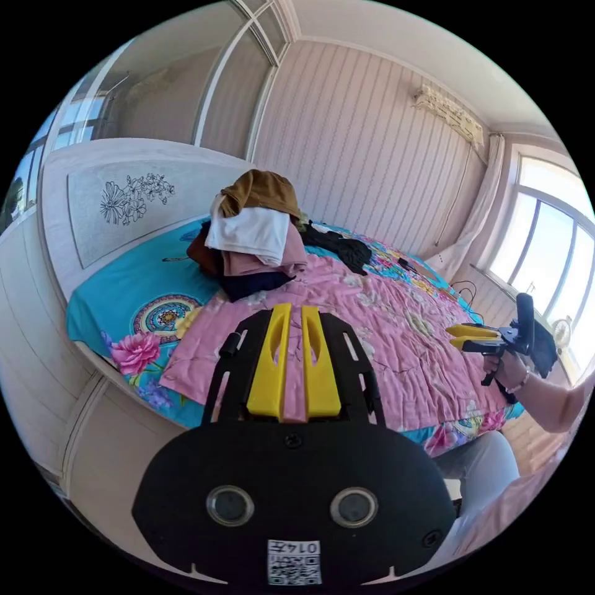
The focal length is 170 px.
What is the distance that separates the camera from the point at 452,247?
165.5 centimetres

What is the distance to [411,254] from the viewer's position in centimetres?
197.1

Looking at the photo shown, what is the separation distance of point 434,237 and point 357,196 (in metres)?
1.161

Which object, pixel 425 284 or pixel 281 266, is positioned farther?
pixel 425 284

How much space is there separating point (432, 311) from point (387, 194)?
1.532m

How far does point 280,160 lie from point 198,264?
5.545ft

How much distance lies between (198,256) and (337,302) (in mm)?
484

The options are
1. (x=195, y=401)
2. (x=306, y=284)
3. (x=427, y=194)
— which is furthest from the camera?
(x=427, y=194)

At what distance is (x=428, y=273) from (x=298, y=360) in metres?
1.789

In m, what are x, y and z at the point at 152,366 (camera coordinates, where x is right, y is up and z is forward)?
(-0.302, -0.127, 0.269)

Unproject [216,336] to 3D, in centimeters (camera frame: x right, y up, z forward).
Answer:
(-18.7, -7.3, 36.3)

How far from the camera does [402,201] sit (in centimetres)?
161.0

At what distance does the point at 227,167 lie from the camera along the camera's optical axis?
3.337 ft

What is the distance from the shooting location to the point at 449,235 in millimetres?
1692

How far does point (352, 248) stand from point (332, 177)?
1075 mm

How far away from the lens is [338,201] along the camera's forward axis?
1736 mm

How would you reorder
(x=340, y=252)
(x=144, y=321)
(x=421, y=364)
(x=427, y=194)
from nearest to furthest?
(x=144, y=321), (x=421, y=364), (x=340, y=252), (x=427, y=194)

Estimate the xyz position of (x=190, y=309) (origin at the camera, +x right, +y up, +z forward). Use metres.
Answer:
(-0.289, -0.014, 0.410)

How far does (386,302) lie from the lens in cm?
72.3

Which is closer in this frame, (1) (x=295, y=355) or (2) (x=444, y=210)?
(1) (x=295, y=355)

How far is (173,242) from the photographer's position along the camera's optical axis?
0.652 meters

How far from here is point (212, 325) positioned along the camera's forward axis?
386 mm

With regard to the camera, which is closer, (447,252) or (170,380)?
(170,380)
